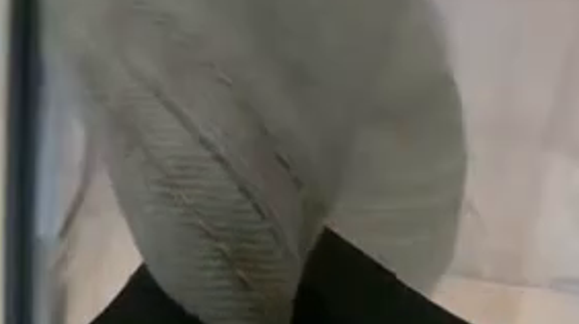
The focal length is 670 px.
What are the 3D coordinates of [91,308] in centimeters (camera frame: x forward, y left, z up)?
(30.1, 9.1, -6.7)

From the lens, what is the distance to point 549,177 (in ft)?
0.968

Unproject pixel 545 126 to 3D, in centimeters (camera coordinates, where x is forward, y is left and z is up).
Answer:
(28.8, -10.1, 1.5)

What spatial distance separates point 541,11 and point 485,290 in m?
0.120

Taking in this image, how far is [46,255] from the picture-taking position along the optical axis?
0.951 feet

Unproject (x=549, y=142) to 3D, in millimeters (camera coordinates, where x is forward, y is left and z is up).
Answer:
(290, -103, 9)

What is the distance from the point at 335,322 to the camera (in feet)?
0.226

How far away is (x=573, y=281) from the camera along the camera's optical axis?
0.311 metres

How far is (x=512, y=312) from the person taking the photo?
31.5 cm

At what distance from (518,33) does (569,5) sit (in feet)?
0.069

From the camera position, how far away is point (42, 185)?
279 millimetres

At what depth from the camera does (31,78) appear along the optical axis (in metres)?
0.265

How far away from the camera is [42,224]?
0.934 feet

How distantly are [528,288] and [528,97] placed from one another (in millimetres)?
84

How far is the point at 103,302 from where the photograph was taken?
0.984ft

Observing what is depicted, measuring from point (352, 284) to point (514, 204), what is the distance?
0.237 metres

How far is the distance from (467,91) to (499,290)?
9.0 cm

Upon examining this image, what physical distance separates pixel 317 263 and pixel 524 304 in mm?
255
